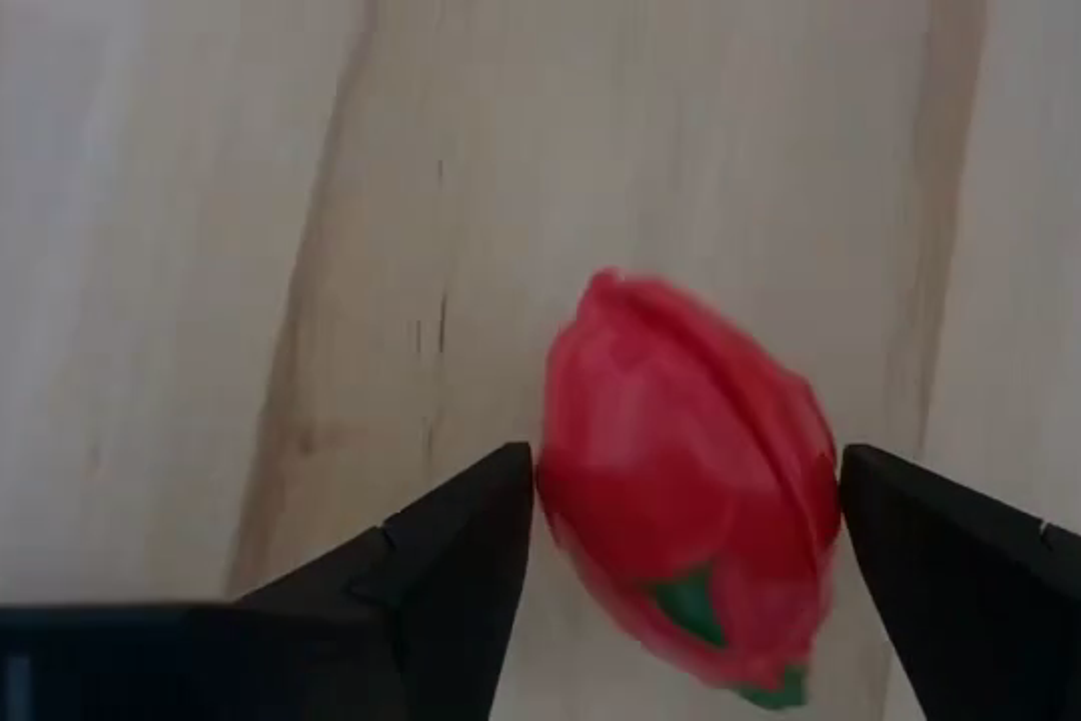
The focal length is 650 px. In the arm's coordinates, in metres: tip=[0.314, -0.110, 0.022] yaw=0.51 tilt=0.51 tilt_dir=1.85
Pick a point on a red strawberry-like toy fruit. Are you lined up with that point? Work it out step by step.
Red strawberry-like toy fruit: pixel (685, 511)
Where the gripper would land: (689, 479)
Offset right in the image ≈ -0.004 m
Offset up in the image ≈ -0.005 m
Image right, in the arm's axes = (cos(yaw), sin(yaw)) = (cos(0.51), sin(0.51)) = (0.873, 0.488)
Image up, in the arm's axes = (-sin(yaw), cos(yaw)) = (-0.488, 0.873)
Move = offset right × image right + offset up × image up = -0.004 × (0.873, 0.488) + (-0.005) × (-0.488, 0.873) = (-0.001, -0.006) m
Target = tip + move = (0.314, -0.110) + (-0.001, -0.006) = (0.313, -0.116) m
Length of the move = √((-0.001)² + (-0.006)²) = 0.006 m
Lined up (within 0.02 m)? 0.006 < 0.02, so yes
